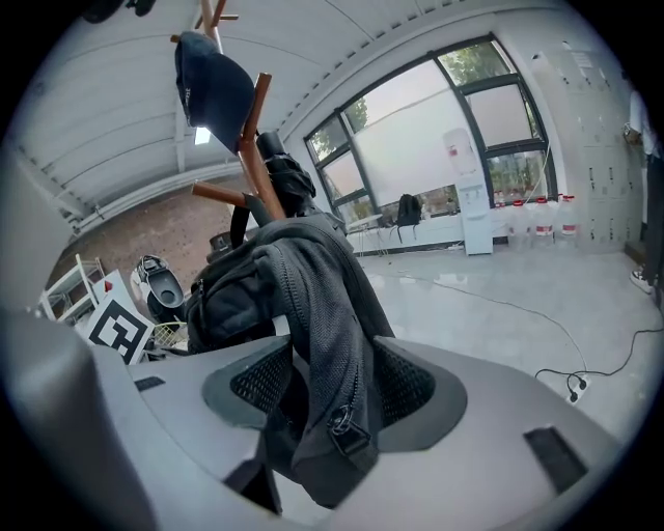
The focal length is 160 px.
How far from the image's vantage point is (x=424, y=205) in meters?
1.93

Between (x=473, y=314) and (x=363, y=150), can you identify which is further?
(x=363, y=150)

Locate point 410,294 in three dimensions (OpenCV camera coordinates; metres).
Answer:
(0.689, 0.275, 1.283)

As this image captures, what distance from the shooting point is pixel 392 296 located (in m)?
1.37

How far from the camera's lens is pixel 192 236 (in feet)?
7.13

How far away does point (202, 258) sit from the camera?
2.30 m

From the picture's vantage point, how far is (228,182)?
8.340ft

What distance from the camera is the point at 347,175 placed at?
2.53m

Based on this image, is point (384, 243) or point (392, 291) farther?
point (384, 243)

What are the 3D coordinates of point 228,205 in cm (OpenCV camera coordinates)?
(-196.9, -108.8, 258.2)

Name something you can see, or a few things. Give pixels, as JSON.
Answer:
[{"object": "pack", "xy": [321, 353]}]

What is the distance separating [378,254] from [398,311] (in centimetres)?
148.1

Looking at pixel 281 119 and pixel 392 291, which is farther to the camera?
pixel 281 119

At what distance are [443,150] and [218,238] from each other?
2854 millimetres

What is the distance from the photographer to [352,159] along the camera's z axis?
2318 mm

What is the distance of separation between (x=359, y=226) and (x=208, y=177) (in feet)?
9.59

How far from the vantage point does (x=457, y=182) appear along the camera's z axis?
1.18m

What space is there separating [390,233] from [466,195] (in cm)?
116.2
